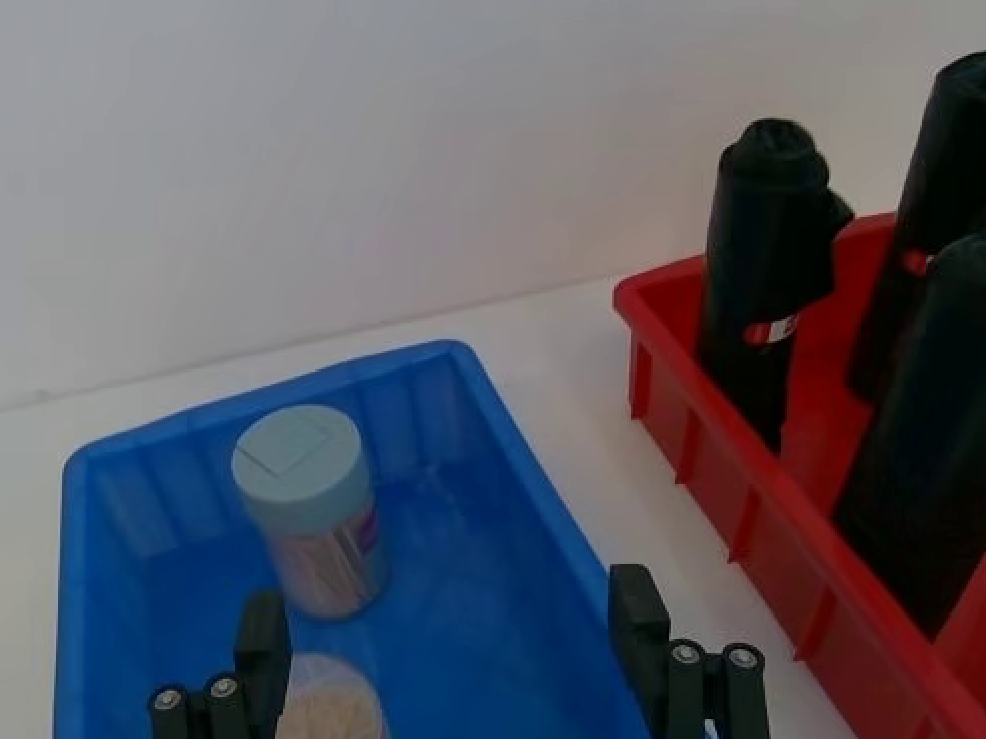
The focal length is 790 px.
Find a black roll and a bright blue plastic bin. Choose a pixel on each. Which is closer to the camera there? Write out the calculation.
Black roll: at (776, 213), depth ≈ 27.3 cm
Bright blue plastic bin: at (480, 647), depth ≈ 31.1 cm
Depths: 27.3 < 31.1
Closer to the camera: black roll
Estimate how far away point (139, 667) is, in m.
0.296
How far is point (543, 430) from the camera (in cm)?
40.4
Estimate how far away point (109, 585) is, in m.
0.297
